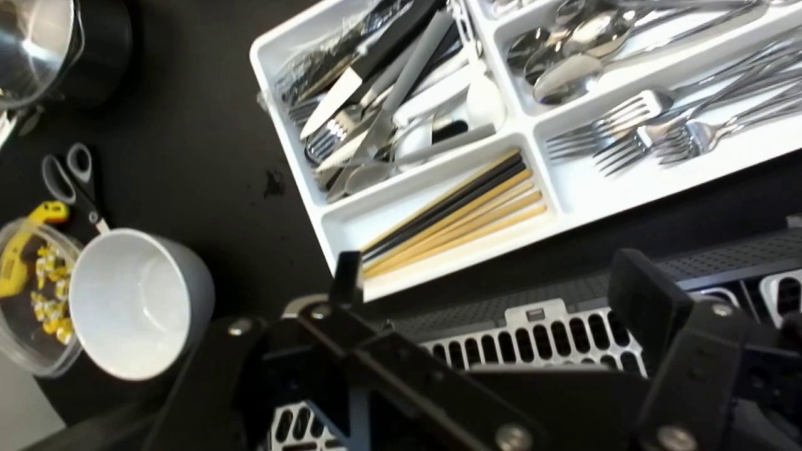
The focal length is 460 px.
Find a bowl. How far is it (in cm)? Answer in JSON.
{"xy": [132, 304], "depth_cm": 55.1}
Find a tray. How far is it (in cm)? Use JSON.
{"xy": [351, 232], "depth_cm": 48.7}
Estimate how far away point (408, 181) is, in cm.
44.0
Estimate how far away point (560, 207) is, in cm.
39.6
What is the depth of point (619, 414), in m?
0.083
